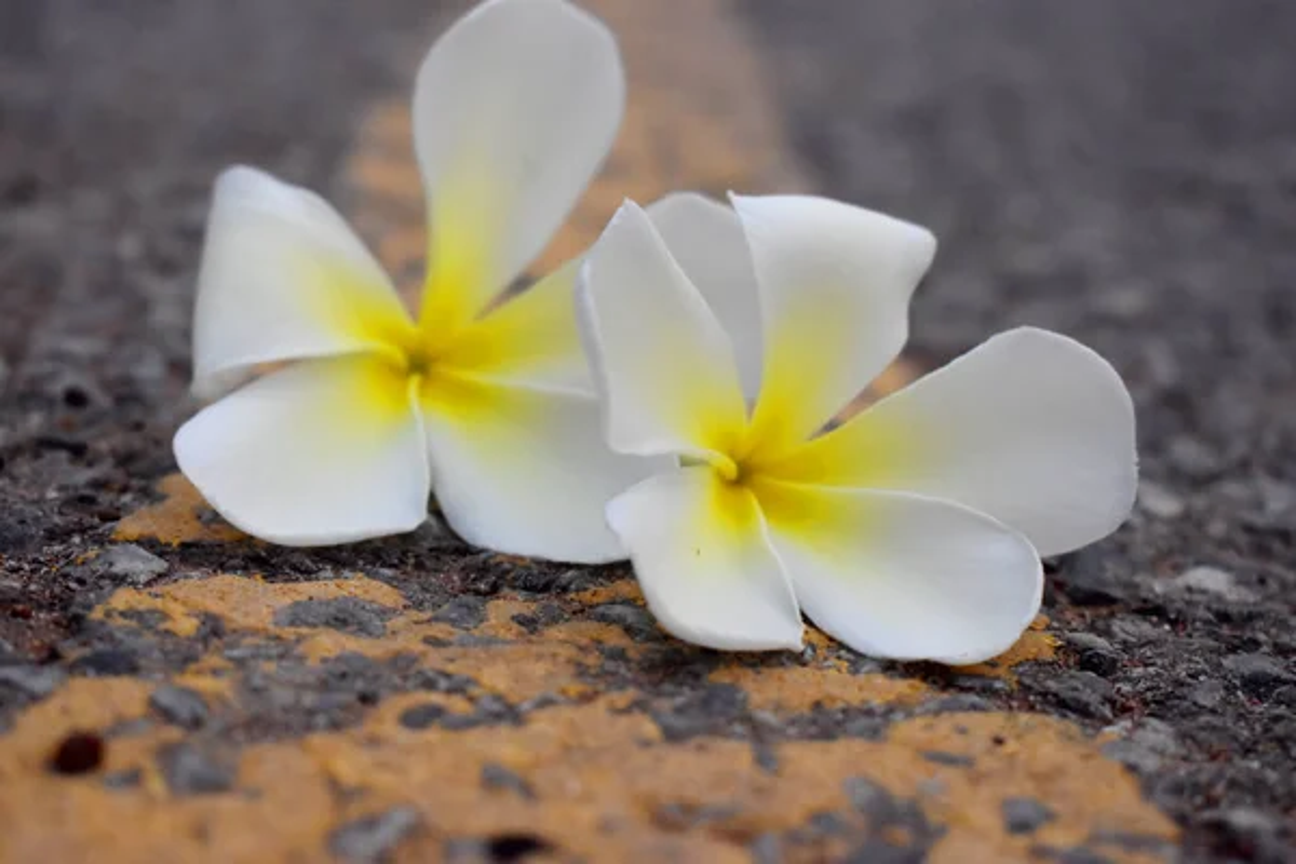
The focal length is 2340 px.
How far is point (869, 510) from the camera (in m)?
0.271
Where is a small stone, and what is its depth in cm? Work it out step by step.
Pixel: (338, 616)
Edges: (275, 614), (394, 614)
Apparent span = 394 - 275 = 119 px
Physical span ~ 1.4 cm
Distance = focal length * physical span / apparent span = 2340 * 1.4 / 119 = 27.5 cm
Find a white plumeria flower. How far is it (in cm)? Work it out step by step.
Pixel: (858, 487)
Edges: (582, 309), (1087, 543)
Apparent span = sqrt((1087 - 582)**2 + (543 - 309)**2) = 557 px
Physical span ~ 6.4 cm
Distance = focal length * physical span / apparent span = 2340 * 6.4 / 557 = 26.9 cm
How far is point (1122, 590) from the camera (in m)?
0.313
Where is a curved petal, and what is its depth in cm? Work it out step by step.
Pixel: (999, 441)
Edges: (765, 467), (1132, 441)
Apparent span = sqrt((1132 - 765)**2 + (467 - 441)**2) = 368 px
Physical span ~ 4.3 cm
Distance = focal length * physical span / apparent span = 2340 * 4.3 / 368 = 27.3 cm
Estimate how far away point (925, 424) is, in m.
0.276
